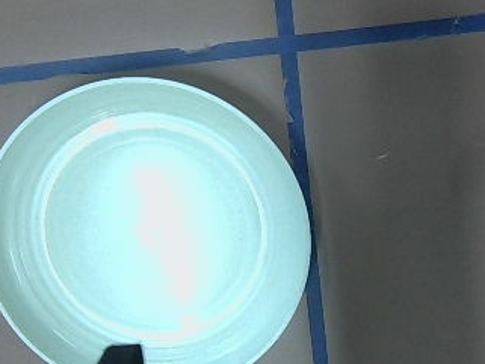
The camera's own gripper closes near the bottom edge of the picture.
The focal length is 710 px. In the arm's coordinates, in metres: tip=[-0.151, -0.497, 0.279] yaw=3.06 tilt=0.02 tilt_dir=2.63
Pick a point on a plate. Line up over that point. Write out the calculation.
Plate: at (144, 221)
Going straight down, the gripper lands at: (327, 156)
Error right in the picture ≈ -0.113 m
Error up in the picture ≈ -0.038 m
Picture right, in the arm's axes = (cos(yaw), sin(yaw)) = (cos(3.06), sin(3.06)) = (-0.997, 0.082)
Picture up, in the arm's axes = (-sin(yaw), cos(yaw)) = (-0.082, -0.997)
Move = error right * picture right + error up * picture up = -0.113 * (-0.997, 0.082) + (-0.038) * (-0.082, -0.997) = (0.116, 0.029) m
New position = tip + move = (-0.151, -0.497) + (0.116, 0.029) = (-0.035, -0.468) m
Length of the move = sqrt(0.116^2 + 0.029^2) = 0.120 m
Lined up before moving (within 0.02 m)? 0.120 >= 0.02, so no
